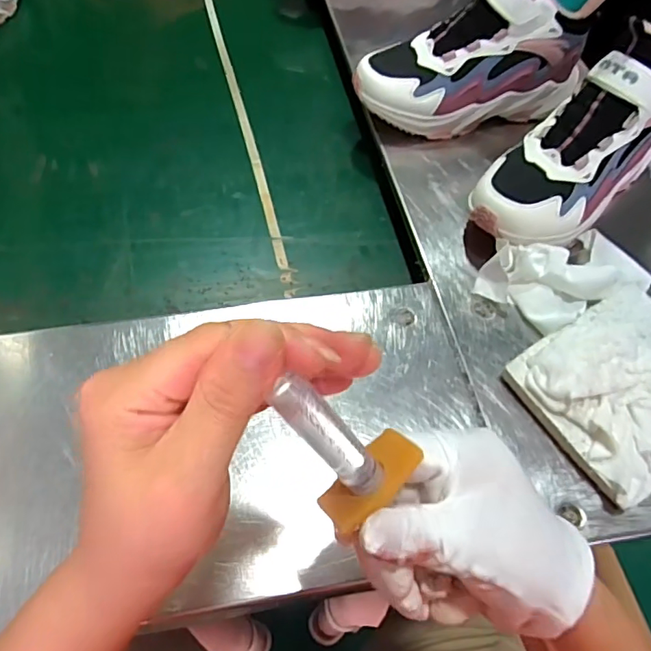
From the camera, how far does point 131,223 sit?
1.754 feet

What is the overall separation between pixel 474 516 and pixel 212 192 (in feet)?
1.499

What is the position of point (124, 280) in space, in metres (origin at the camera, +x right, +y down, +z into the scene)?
(-0.202, -0.044, 0.497)

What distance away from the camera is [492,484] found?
0.222 meters

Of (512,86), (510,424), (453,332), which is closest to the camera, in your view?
(510,424)

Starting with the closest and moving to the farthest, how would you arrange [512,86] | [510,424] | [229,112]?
[510,424] → [512,86] → [229,112]

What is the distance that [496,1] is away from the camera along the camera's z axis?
20.56 inches

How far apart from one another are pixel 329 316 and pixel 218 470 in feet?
0.955

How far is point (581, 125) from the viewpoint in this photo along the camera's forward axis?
1.522 feet

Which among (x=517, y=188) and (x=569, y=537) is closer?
(x=569, y=537)

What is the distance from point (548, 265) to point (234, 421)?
380 mm

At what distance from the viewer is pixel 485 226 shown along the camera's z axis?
473mm

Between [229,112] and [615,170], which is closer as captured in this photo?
[615,170]

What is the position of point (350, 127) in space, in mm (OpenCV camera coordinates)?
(28, -241, 640)

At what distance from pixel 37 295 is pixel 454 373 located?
1.294ft

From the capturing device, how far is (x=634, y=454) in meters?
0.384

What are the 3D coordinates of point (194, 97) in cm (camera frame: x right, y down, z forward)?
(-16.8, -28.8, 64.7)

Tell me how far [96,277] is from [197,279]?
10.3cm

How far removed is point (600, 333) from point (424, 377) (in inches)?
5.57

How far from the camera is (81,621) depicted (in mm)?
185

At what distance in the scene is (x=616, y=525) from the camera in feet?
1.235

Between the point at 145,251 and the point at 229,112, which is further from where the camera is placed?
the point at 229,112

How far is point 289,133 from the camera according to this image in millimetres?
624
